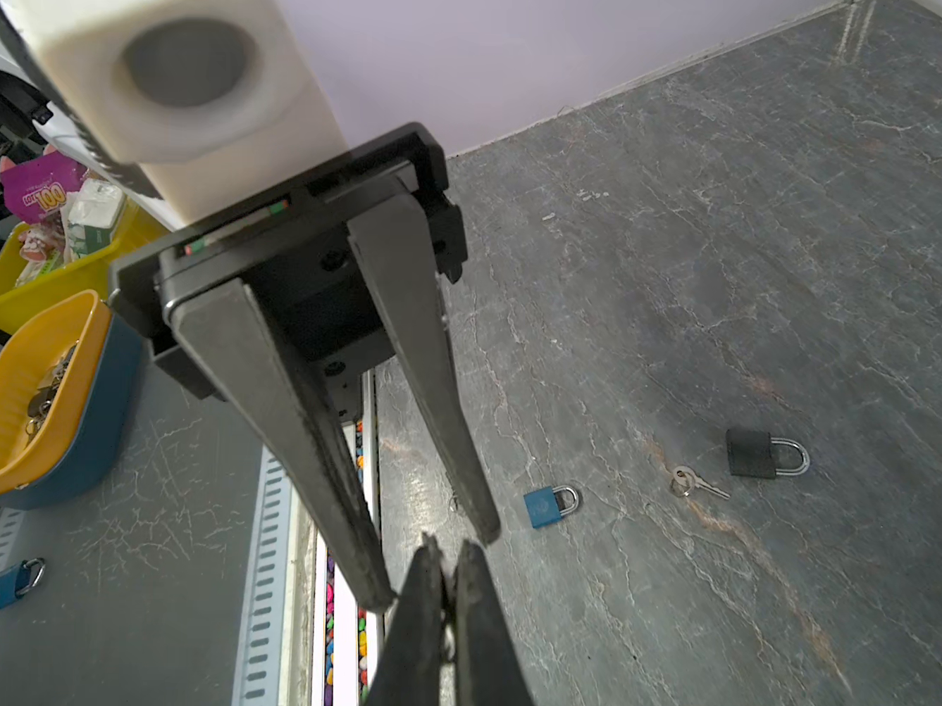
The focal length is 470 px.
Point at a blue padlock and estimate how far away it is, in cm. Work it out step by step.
Location: (544, 502)
Endpoints: (528, 511), (580, 496)
Apparent size = √((580 - 528)² + (511 - 496)²) = 54 px
Physical size ≈ 4.5 cm
Distance = focal length · physical size / apparent size = 470 · 4.5 / 54 = 39.2 cm
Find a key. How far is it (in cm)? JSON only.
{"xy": [685, 482], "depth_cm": 36.6}
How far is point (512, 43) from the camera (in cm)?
61.9
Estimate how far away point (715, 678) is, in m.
0.30
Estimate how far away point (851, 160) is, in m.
0.47
